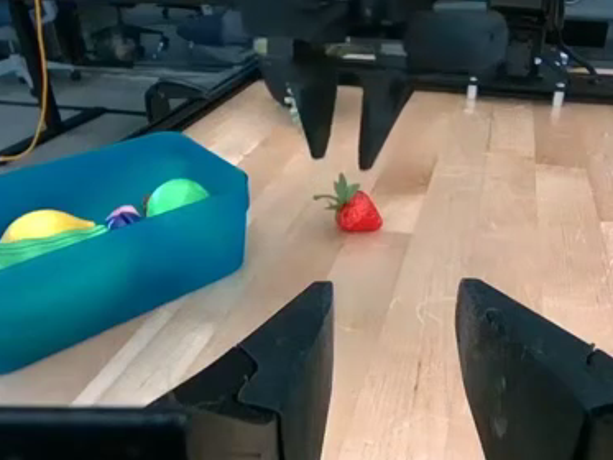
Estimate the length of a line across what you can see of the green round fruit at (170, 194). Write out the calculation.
Real span ≈ 3.8 cm
Edges: (146, 203), (199, 185)
Apparent span = sqrt((199 - 146)^2 + (203 - 185)^2) = 56 px
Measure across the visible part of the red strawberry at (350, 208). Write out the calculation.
Real span ≈ 4.2 cm
Edges: (335, 191), (370, 230)
Apparent span = sqrt((370 - 335)^2 + (230 - 191)^2) = 52 px
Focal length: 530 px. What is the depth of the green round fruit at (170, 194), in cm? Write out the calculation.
Distance = focal length * real span / apparent span = 530 * 3.8 / 56 = 36.0 cm
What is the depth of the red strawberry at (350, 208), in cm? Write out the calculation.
Distance = focal length * real span / apparent span = 530 * 4.2 / 52 = 42.8 cm
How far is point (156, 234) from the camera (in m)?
0.307
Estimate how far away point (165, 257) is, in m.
0.318
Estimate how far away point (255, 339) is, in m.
0.078
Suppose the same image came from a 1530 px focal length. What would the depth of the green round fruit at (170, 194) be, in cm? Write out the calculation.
Distance = focal length * real span / apparent span = 1530 * 3.8 / 56 = 103.8 cm
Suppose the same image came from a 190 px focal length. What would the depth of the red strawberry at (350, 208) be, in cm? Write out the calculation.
Distance = focal length * real span / apparent span = 190 * 4.2 / 52 = 15.3 cm
